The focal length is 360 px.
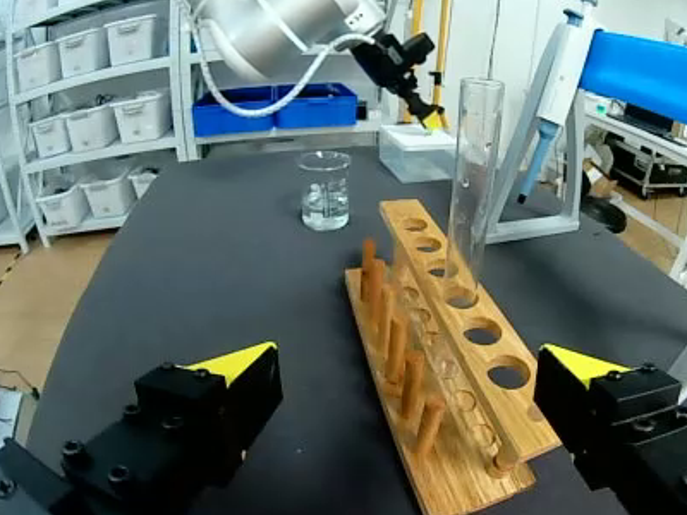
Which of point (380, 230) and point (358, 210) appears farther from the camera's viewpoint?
point (358, 210)

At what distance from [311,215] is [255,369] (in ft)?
1.145

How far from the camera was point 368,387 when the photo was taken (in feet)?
0.834

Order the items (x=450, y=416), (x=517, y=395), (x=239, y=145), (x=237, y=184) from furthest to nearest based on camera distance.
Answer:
1. (x=239, y=145)
2. (x=237, y=184)
3. (x=450, y=416)
4. (x=517, y=395)

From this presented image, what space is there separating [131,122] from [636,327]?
6.749 feet

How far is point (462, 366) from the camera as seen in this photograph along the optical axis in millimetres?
170

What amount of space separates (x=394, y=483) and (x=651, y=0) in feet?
14.515

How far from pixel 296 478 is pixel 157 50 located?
2.024 meters

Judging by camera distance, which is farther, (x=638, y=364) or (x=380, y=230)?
(x=380, y=230)

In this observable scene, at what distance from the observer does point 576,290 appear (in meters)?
0.324

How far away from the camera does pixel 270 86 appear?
206.2cm

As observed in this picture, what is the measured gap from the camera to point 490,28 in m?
2.067

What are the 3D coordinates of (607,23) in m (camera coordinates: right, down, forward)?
(2.289, -2.106, 2.092)

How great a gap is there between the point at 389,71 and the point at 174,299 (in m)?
0.420

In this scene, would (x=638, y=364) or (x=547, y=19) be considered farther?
(x=547, y=19)

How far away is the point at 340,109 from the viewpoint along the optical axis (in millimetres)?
1700

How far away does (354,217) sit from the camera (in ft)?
1.556

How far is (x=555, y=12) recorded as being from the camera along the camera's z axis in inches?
80.00

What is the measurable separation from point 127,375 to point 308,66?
7.301 ft

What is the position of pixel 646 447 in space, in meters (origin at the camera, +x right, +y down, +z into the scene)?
(0.054, 0.039, 0.044)

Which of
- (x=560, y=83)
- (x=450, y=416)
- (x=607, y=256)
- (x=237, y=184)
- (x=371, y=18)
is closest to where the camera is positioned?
(x=450, y=416)

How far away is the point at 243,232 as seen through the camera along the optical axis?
1.456ft

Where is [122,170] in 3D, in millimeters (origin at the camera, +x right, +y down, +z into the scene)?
(-1408, -486, 1920)
